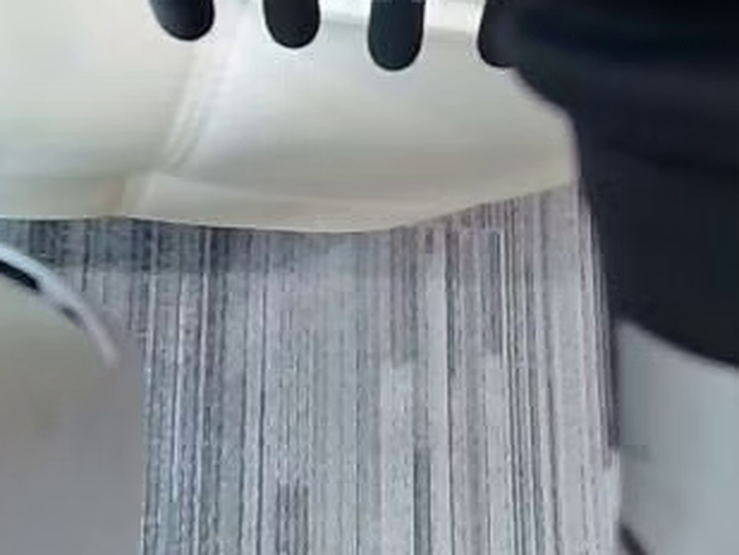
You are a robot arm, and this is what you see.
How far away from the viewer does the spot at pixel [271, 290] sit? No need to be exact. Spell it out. Five hundred ninety-four millimetres.
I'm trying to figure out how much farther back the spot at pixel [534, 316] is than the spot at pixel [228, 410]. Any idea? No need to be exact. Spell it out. One hundred twenty-two millimetres.
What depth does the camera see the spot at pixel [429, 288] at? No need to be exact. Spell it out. Six hundred fifty-three millimetres.
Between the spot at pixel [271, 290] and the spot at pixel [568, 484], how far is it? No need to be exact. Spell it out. Three hundred forty-five millimetres.
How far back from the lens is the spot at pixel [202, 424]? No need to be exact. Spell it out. Five hundred sixty-eight millimetres.
